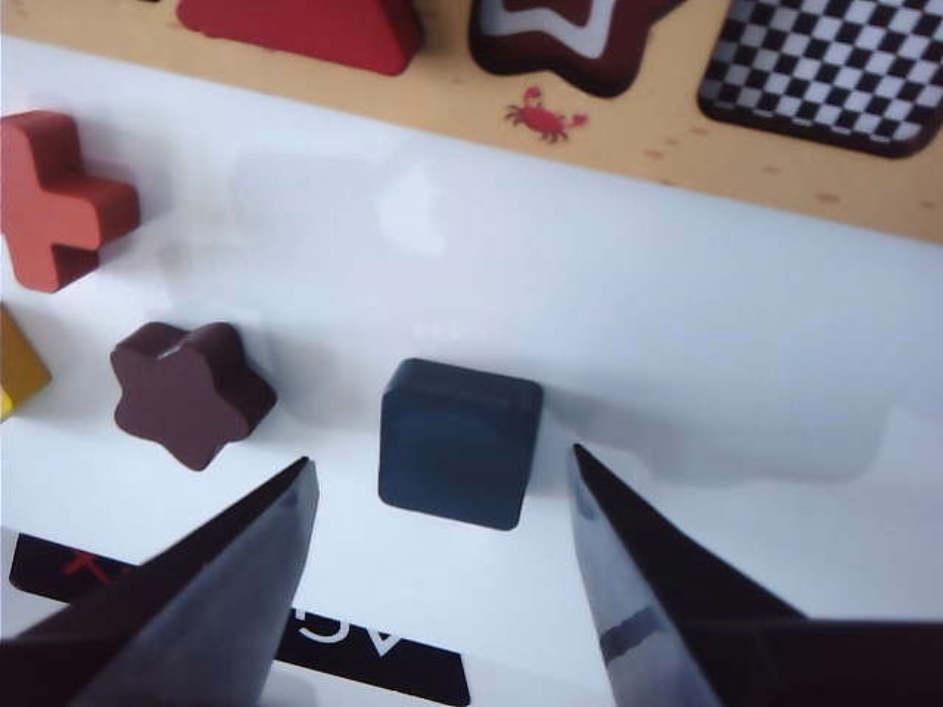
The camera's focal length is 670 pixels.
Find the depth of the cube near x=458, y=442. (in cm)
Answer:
13.7 cm
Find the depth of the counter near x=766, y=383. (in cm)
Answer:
13.1 cm
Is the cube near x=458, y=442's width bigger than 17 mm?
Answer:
yes
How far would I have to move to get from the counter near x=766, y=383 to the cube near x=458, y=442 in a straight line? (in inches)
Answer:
2.4 in
